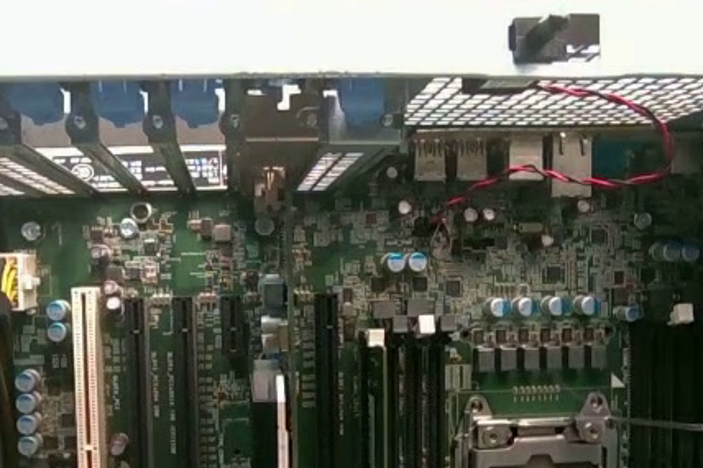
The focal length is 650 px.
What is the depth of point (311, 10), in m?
0.130
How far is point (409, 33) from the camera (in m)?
0.131
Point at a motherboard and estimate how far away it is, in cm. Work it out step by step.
Pixel: (391, 344)
Edge pixels: (33, 461), (649, 382)
Size in the image = sqrt((649 - 33)^2 + (461 - 382)^2) = 621 px
True size: about 27.8 cm
Distance from the camera = focal length * true size / size in the image = 650 * 27.8 / 621 = 29.1 cm
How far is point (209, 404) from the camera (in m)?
0.284
